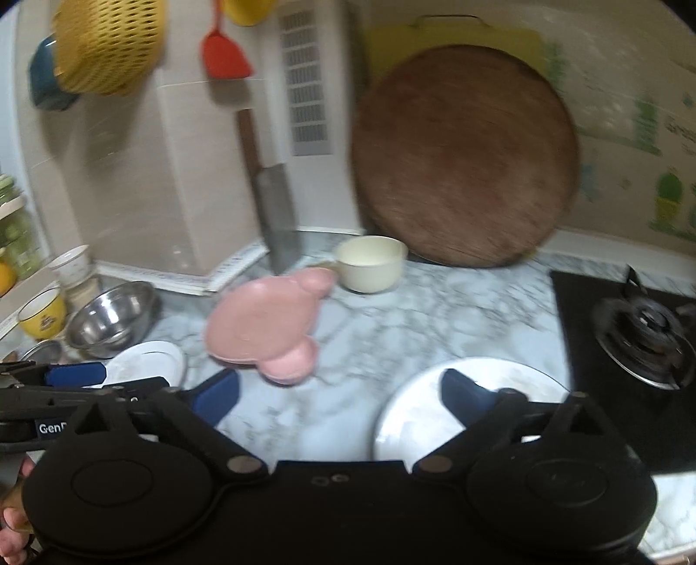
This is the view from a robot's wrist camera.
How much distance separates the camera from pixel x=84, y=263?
Roughly 52.5 cm
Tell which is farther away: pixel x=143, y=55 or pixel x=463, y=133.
Pixel x=463, y=133
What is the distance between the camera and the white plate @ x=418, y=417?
Roughly 28.4 cm
